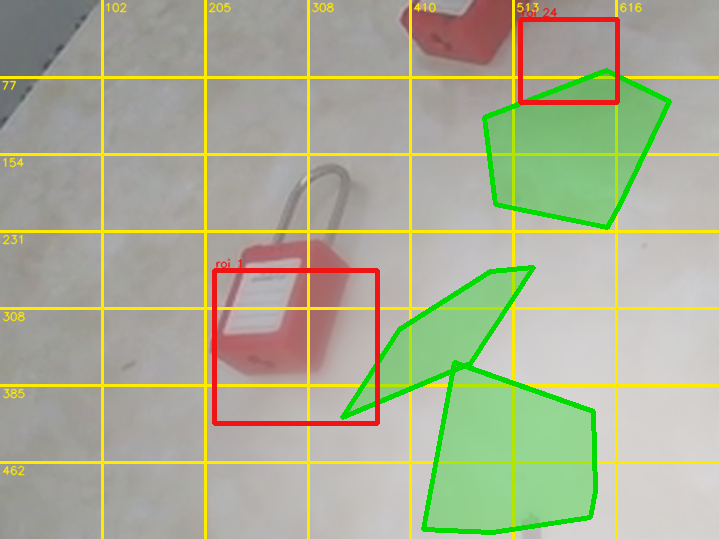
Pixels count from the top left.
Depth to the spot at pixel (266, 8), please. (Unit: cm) 51.9
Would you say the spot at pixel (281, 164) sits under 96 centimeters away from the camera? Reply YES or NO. YES
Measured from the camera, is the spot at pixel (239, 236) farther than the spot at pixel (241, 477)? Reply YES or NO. YES
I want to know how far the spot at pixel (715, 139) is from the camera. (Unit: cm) 31.4
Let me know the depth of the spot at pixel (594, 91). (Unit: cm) 35.7
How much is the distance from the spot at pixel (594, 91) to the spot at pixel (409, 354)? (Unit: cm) 11.6
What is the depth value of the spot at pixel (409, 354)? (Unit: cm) 34.1
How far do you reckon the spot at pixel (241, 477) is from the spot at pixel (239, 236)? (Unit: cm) 11.6
